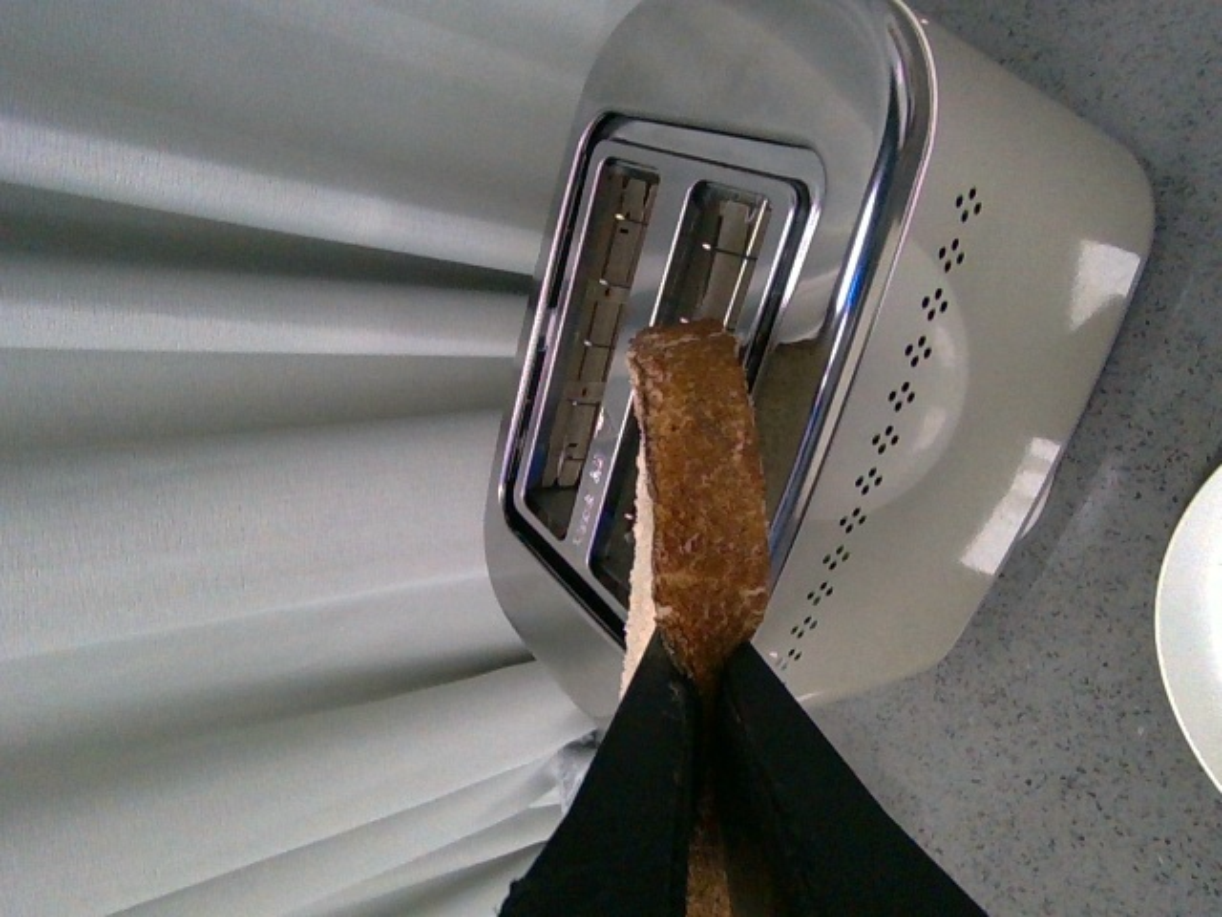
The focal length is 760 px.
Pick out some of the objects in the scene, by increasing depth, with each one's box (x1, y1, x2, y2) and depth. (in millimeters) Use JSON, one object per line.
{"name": "cream toaster", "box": [485, 0, 1153, 720], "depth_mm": 197}
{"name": "gray curtain", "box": [0, 0, 628, 915], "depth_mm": 325}

